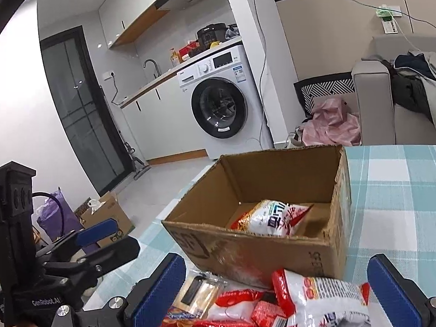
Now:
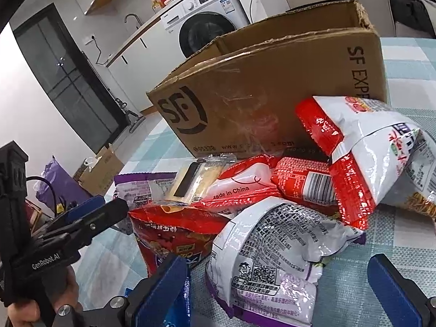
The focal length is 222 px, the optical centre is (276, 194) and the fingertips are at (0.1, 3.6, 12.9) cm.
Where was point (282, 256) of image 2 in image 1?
out of view
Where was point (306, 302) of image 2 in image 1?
out of view
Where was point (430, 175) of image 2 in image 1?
out of view
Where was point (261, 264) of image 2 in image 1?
out of view
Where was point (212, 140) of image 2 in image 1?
[212, 266]
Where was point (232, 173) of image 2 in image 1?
[226, 302]
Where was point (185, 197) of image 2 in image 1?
[190, 306]
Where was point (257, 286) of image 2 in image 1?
out of view
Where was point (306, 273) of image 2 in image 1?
out of view
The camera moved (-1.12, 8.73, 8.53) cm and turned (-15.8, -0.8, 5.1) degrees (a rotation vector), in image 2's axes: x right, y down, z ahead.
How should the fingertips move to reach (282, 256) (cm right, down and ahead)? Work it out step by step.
In image 1: out of view, so can't triangulate
Depth by eye ≈ 12.8 cm
Right of the camera = (x - centre x) * depth / focal length = (282 - 276) * 12.8 / 222 = 0.3 cm
Down from the camera = (y - centre y) * depth / focal length = (256 - 194) * 12.8 / 222 = 3.6 cm
From the fingertips = (right, down, depth) - fingertips = (0.3, 3.6, 12.8) - (0.1, 3.6, 12.9) = (0.2, 0.0, -0.1) cm
Is that point where the fingertips would close? yes
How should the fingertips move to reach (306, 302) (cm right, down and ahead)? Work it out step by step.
In image 1: out of view, so can't triangulate
Depth by eye ≈ 10.9 cm
Right of the camera ≈ 1.6 cm
Down from the camera ≈ 5.9 cm
From the fingertips = (right, down, depth) - fingertips = (1.6, 5.9, 10.9) - (0.1, 3.6, 12.9) = (1.5, 2.3, -2.0) cm
Is that point where the fingertips would close? maybe
